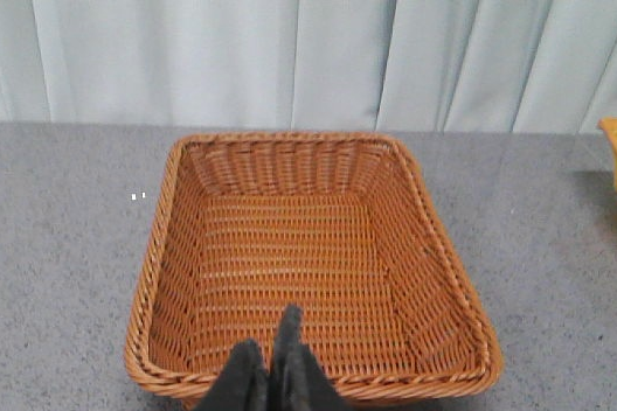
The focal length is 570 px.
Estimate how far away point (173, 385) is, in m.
0.340
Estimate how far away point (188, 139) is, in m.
0.596
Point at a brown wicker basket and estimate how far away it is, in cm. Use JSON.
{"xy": [320, 222], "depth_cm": 58.0}
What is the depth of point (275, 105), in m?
0.757
